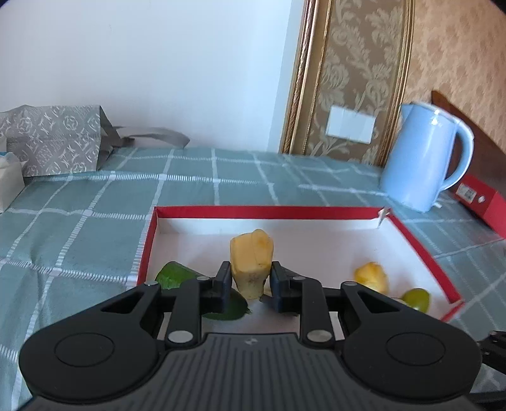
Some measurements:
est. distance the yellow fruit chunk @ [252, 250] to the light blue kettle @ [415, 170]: 46.0 centimetres
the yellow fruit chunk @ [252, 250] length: 4.3 centimetres
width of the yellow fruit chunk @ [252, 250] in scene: 2.4 centimetres
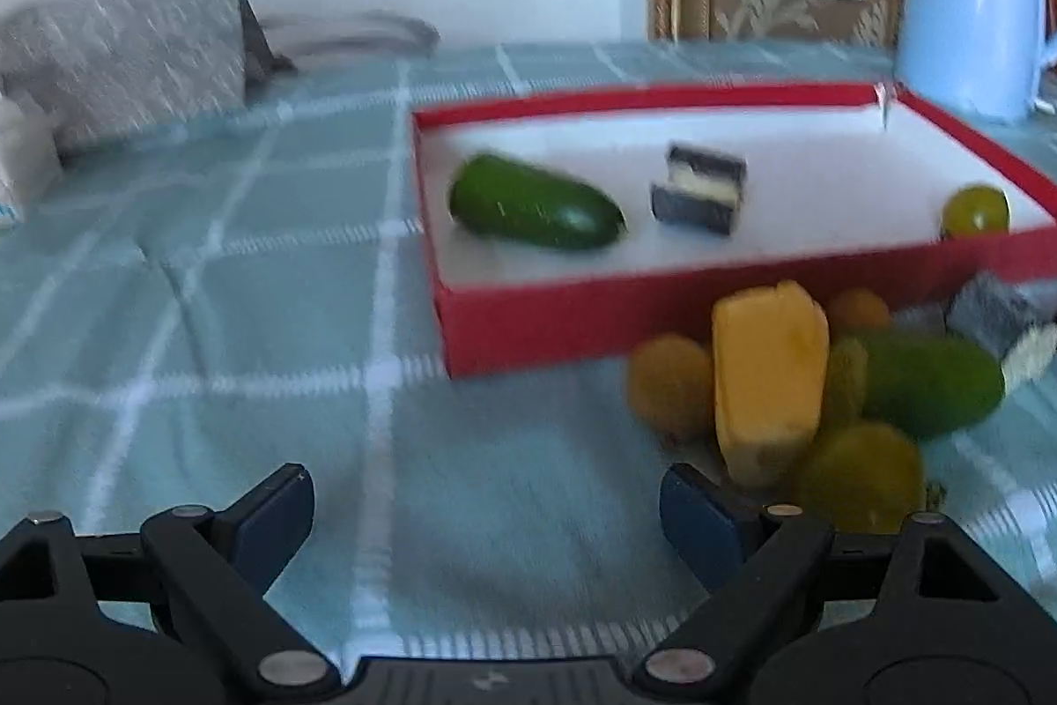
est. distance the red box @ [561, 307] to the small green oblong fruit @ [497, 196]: 7.8 centimetres
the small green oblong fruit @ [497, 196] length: 7.3 centimetres
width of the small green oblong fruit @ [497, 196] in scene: 3.0 centimetres
